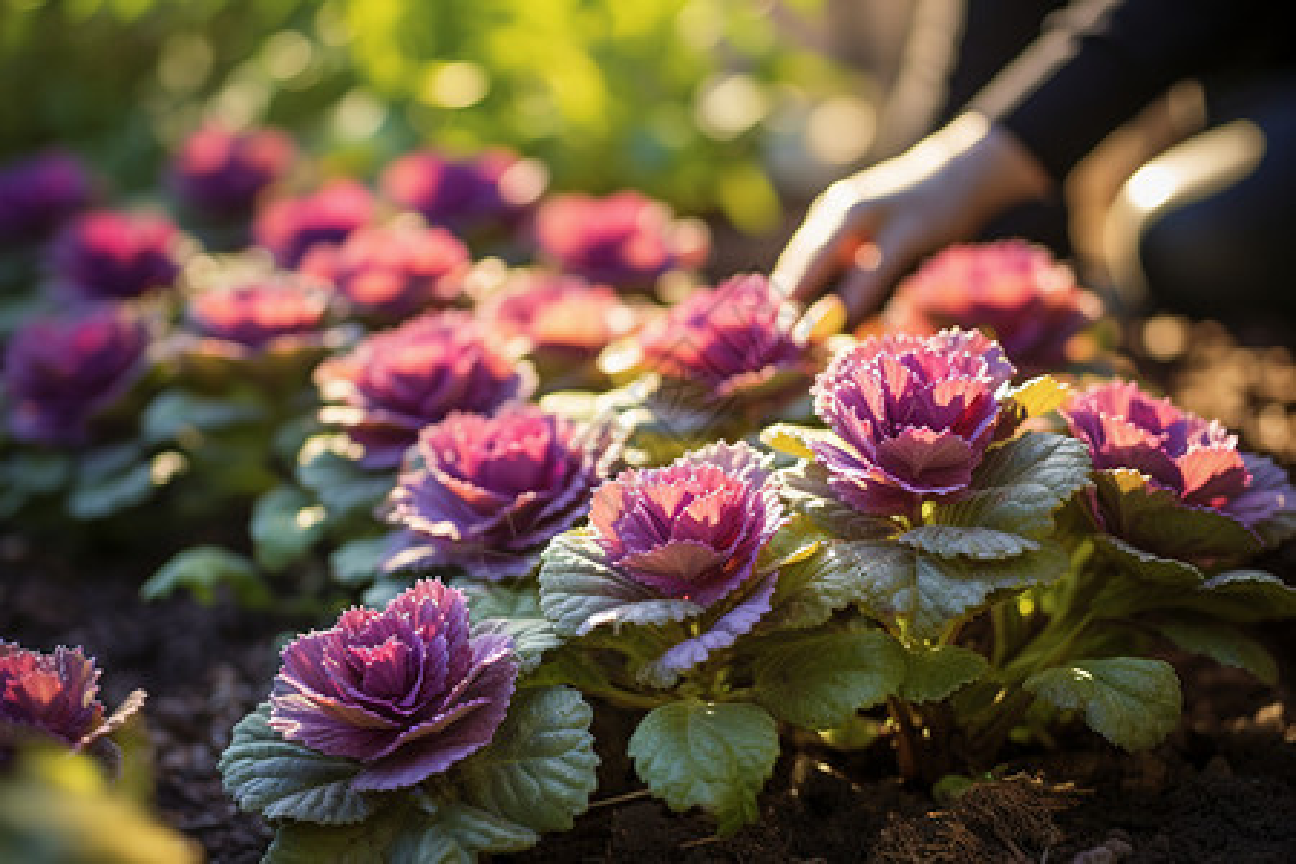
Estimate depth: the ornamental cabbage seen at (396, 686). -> 914 mm
